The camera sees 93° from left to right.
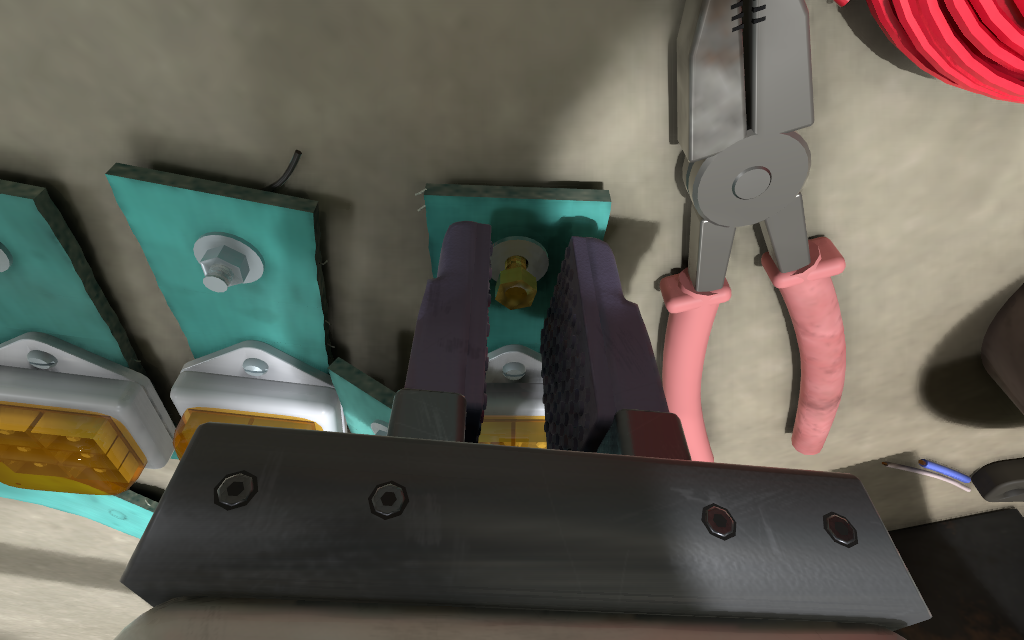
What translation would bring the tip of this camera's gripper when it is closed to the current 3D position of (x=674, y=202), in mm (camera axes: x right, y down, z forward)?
(43, -24, 5)

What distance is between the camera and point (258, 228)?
130 mm

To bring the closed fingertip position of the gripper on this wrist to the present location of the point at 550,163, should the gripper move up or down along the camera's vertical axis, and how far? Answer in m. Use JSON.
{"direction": "up", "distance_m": 0.032}

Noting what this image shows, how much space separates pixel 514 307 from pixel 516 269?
0.035 feet

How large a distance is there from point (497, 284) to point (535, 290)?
0.011m

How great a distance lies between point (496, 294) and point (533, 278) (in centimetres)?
1.1

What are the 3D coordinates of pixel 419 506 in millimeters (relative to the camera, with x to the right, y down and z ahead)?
(-11, 23, 60)

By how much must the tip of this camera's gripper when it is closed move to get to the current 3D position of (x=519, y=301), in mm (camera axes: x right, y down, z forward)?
(0, 4, 1)

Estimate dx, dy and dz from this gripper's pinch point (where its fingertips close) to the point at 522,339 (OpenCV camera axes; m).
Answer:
(0.002, 0.016, 0.035)

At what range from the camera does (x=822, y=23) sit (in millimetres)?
105

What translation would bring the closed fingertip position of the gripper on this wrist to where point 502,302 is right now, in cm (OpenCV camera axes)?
(-0.4, 0.4, 0.1)

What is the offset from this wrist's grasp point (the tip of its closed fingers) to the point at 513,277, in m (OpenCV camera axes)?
(-0.001, -0.002, -0.004)

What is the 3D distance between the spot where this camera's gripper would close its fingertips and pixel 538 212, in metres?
0.020

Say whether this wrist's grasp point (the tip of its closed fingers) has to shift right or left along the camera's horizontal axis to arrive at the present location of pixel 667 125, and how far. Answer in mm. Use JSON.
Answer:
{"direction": "right", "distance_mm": 36}

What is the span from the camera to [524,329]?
162mm

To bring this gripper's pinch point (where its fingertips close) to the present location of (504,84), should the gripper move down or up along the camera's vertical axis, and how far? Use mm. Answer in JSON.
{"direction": "up", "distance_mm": 46}

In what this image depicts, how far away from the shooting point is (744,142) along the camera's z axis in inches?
4.34

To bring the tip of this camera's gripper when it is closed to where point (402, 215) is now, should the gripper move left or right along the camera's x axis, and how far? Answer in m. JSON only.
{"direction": "left", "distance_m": 0.033}

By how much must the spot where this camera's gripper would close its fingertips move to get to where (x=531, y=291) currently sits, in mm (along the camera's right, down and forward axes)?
(3, 1, -2)

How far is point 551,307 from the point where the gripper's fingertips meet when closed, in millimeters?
11
